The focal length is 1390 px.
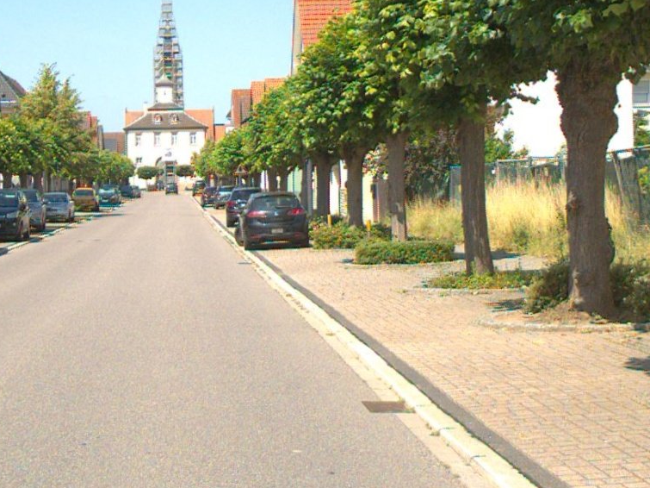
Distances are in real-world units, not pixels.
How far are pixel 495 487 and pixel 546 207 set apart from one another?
70.1ft

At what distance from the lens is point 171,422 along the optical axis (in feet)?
30.6

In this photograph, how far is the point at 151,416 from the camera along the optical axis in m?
9.57

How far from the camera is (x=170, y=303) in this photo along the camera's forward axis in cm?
1904

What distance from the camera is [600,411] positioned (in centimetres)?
949

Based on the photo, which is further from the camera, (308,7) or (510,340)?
(308,7)

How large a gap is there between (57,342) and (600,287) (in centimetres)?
568

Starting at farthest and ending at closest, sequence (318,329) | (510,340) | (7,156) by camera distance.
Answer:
1. (7,156)
2. (318,329)
3. (510,340)

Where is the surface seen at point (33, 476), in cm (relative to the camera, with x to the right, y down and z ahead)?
(-159, 121, 755)

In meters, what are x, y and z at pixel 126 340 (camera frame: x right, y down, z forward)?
(-2.06, 0.95, 14.30)

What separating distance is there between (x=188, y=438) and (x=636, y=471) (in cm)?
277

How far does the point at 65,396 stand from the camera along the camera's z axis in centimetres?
1040

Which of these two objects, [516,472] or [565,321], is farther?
[565,321]

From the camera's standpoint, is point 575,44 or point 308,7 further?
point 308,7

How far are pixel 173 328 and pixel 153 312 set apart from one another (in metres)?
1.99

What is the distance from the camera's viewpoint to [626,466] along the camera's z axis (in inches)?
305

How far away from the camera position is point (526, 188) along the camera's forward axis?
3166 centimetres

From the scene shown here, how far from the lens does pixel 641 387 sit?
10.3 meters

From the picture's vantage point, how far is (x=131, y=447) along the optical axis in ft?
27.3

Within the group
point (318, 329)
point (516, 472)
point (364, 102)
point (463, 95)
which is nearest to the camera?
point (516, 472)

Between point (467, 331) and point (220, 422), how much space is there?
5.37 metres

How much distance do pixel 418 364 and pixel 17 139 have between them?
47.7 m

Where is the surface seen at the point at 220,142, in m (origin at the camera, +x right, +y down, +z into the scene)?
(-5.68, -5.24, 75.18)
